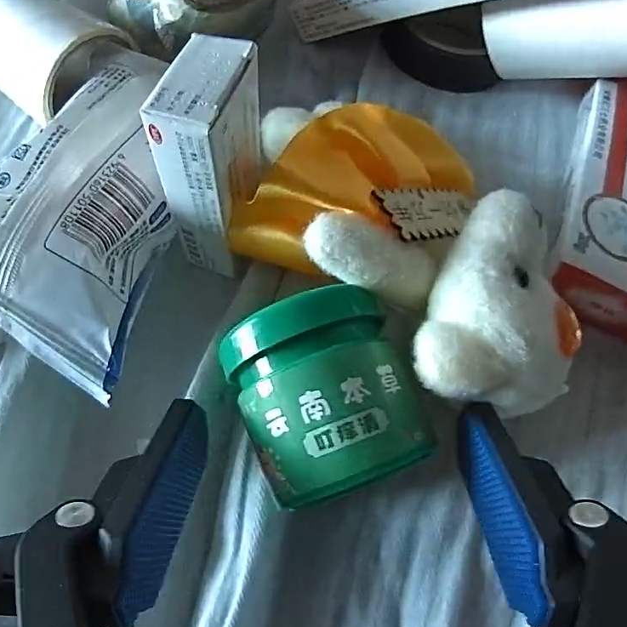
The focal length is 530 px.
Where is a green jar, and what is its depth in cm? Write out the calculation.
Location: (332, 396)
Opposite edges: (287, 298), (363, 484)
Size in the image = √((363 − 287)² + (484 − 298)²) = 201 px
Physical size ≈ 4.2 cm
Distance from the camera = focal length × physical size / size in the image = 530 × 4.2 / 201 = 11.1 cm
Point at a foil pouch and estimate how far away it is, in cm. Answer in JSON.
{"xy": [46, 236], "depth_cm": 11.6}
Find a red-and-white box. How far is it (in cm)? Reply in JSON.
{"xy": [624, 202], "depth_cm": 15.1}
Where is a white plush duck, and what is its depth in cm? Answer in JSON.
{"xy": [493, 301], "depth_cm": 10.9}
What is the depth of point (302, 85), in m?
0.191
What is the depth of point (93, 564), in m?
0.066
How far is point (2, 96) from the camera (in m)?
0.191
